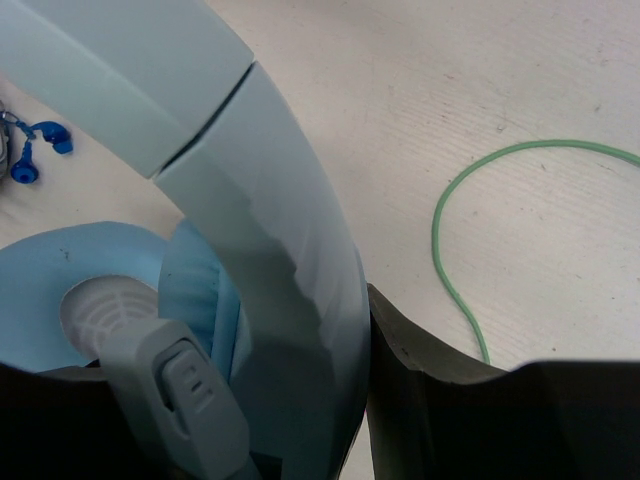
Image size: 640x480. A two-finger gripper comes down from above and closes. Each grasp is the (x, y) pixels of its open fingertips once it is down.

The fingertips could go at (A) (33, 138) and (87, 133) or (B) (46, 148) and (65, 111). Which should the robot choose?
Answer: B

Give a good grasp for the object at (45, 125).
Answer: [[46, 150], [63, 105]]

